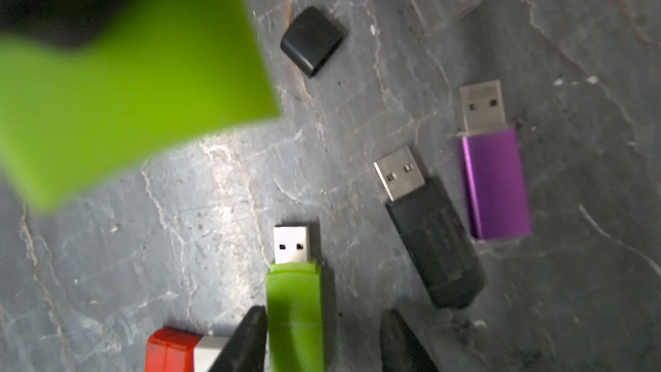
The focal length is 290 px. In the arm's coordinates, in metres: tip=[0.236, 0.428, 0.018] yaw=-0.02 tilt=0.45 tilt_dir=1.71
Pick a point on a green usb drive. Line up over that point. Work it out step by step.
Green usb drive: pixel (295, 322)
Where the gripper would land: (328, 320)
Gap right in the image: about -0.011 m
Gap up in the image: about 0.000 m
Image right, in the arm's axes = (cos(yaw), sin(yaw)) = (cos(-0.02), sin(-0.02)) = (1.000, -0.020)
Image up, in the arm's axes = (-sin(yaw), cos(yaw)) = (0.020, 1.000)
Move = gap right * image right + gap up * image up = -0.011 * (1.000, -0.020) + 0.000 * (0.020, 1.000) = (-0.011, 0.000) m
Target = tip + move = (0.236, 0.428) + (-0.011, 0.000) = (0.225, 0.428) m
Distance to move = sqrt((-0.011)^2 + 0.000^2) = 0.011 m
Lined up before moving (within 0.02 m)? 0.011 < 0.02, so yes
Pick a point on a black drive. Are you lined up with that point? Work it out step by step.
Black drive: pixel (429, 228)
Where the gripper would land: (328, 320)
Gap right in the image: about 0.031 m
Gap up in the image: about 0.030 m
Image right, in the arm's axes = (cos(yaw), sin(yaw)) = (cos(-0.02), sin(-0.02)) = (1.000, -0.020)
Image up, in the arm's axes = (-sin(yaw), cos(yaw)) = (0.020, 1.000)
Move = gap right * image right + gap up * image up = 0.031 * (1.000, -0.020) + 0.030 * (0.020, 1.000) = (0.032, 0.029) m
Target = tip + move = (0.236, 0.428) + (0.032, 0.029) = (0.268, 0.457) m
Distance to move = sqrt(0.032^2 + 0.029^2) = 0.043 m
Lined up (within 0.02 m)? 0.043 >= 0.02, so no
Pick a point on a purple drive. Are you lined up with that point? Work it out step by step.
Purple drive: pixel (495, 183)
Where the gripper would land: (328, 320)
Gap right in the image: about 0.050 m
Gap up in the image: about 0.043 m
Image right, in the arm's axes = (cos(yaw), sin(yaw)) = (cos(-0.02), sin(-0.02)) = (1.000, -0.020)
Image up, in the arm's axes = (-sin(yaw), cos(yaw)) = (0.020, 1.000)
Move = gap right * image right + gap up * image up = 0.050 * (1.000, -0.020) + 0.043 * (0.020, 1.000) = (0.051, 0.042) m
Target = tip + move = (0.236, 0.428) + (0.051, 0.042) = (0.287, 0.470) m
Distance to move = sqrt(0.051^2 + 0.042^2) = 0.066 m
Lined up (within 0.02 m)? 0.066 >= 0.02, so no
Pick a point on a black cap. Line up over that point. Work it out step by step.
Black cap: pixel (313, 40)
Where the gripper would land: (328, 320)
Gap right in the image: about -0.006 m
Gap up in the image: about 0.085 m
Image right, in the arm's axes = (cos(yaw), sin(yaw)) = (cos(-0.02), sin(-0.02)) = (1.000, -0.020)
Image up, in the arm's axes = (-sin(yaw), cos(yaw)) = (0.020, 1.000)
Move = gap right * image right + gap up * image up = -0.006 * (1.000, -0.020) + 0.085 * (0.020, 1.000) = (-0.004, 0.085) m
Target = tip + move = (0.236, 0.428) + (-0.004, 0.085) = (0.232, 0.513) m
Distance to move = sqrt((-0.004)^2 + 0.085^2) = 0.085 m
Lined up before moving (within 0.02 m)? 0.085 >= 0.02, so no
